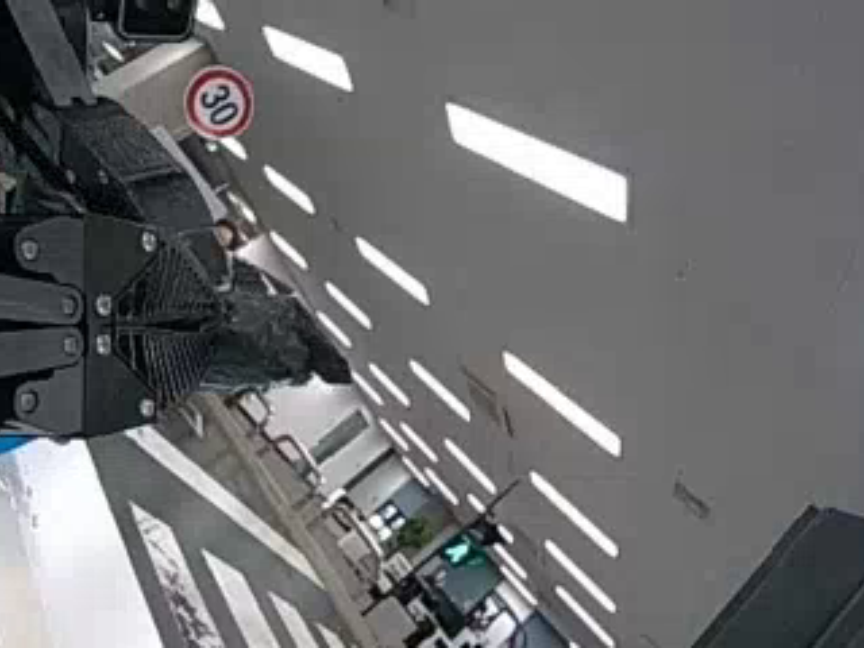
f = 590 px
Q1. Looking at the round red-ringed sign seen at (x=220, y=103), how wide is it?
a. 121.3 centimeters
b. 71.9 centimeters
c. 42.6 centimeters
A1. c

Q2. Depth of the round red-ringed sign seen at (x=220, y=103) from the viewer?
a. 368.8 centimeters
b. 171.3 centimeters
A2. a

